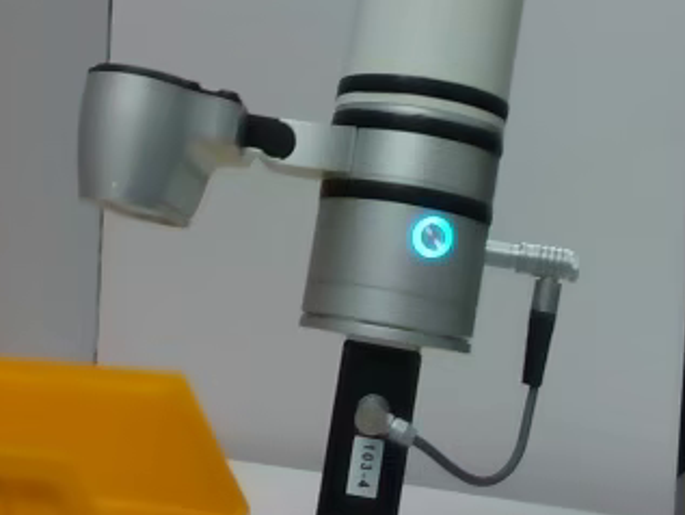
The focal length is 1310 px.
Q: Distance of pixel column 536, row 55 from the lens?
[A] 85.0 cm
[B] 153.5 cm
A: A
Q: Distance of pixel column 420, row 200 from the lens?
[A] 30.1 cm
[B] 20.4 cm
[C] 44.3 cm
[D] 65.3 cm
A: C
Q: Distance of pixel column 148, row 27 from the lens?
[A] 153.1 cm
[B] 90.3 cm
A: B
